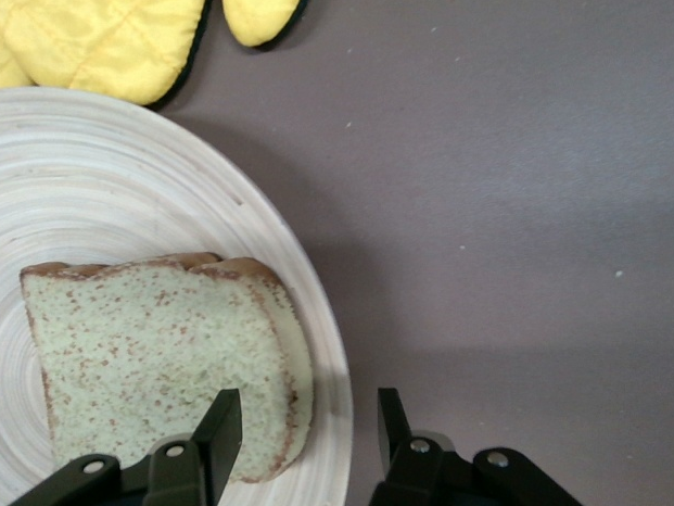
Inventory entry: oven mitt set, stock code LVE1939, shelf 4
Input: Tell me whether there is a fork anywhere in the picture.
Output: No, there's no fork.
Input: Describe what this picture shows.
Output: A slice of bread lies on a round, whitish plate with a ringed pattern on a grey-brown surface, with yellow quilted fabric edged in black at the top left and two black gripper jaws at the bottom.
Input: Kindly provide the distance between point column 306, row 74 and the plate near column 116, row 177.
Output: About 10.5 centimeters
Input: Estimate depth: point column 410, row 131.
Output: About 20.6 centimeters
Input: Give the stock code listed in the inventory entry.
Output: LVE1939
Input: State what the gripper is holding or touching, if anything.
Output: The gripper's jaws are open and it doesn't appear to be holding anything.
